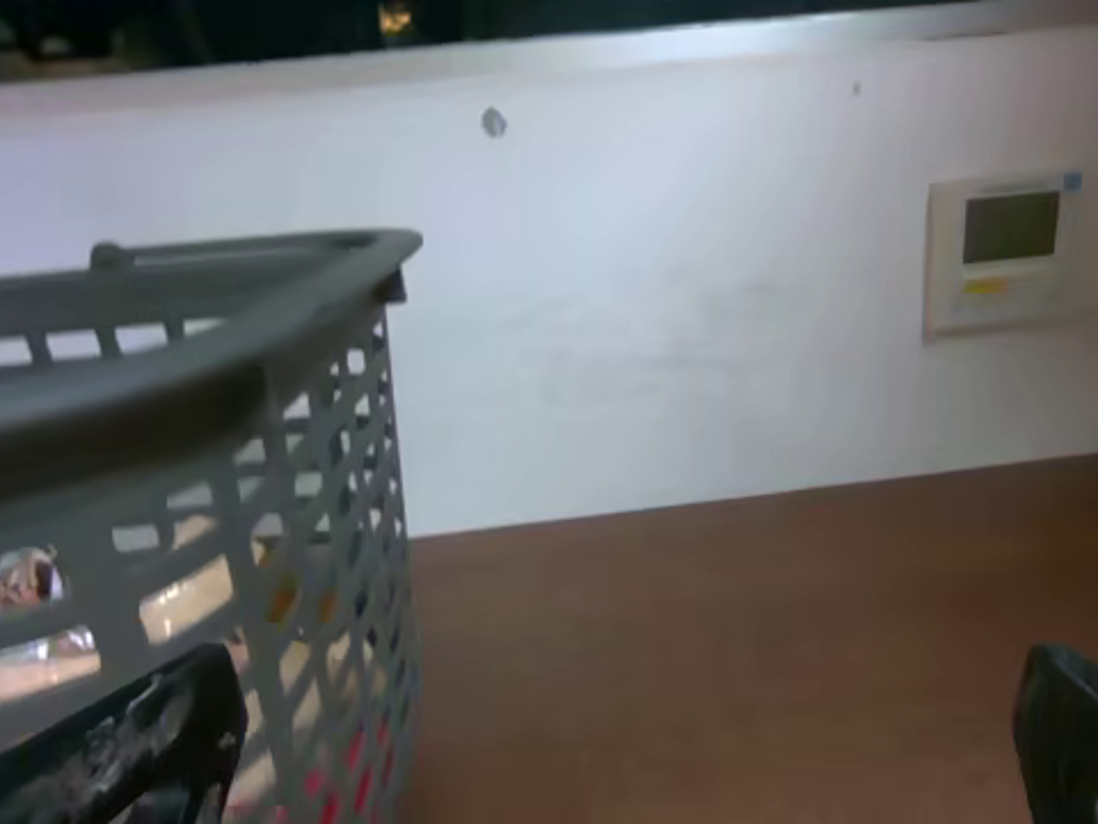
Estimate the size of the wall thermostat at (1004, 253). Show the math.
Actual span ≈ 12.3 cm
Edge pixels: (1004, 177), (1004, 323)
Span in pixels = 323 - 177 = 146 px
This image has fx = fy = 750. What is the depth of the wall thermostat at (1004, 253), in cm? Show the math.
Distance from the camera = focal length * actual span / span in pixels = 750 * 12.3 / 146 = 63.2 cm
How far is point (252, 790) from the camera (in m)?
0.23
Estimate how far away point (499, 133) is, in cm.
55.4
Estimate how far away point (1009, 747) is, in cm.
38.7
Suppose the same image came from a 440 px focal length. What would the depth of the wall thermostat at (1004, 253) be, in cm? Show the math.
Distance from the camera = focal length * actual span / span in pixels = 440 * 12.3 / 146 = 37.1 cm
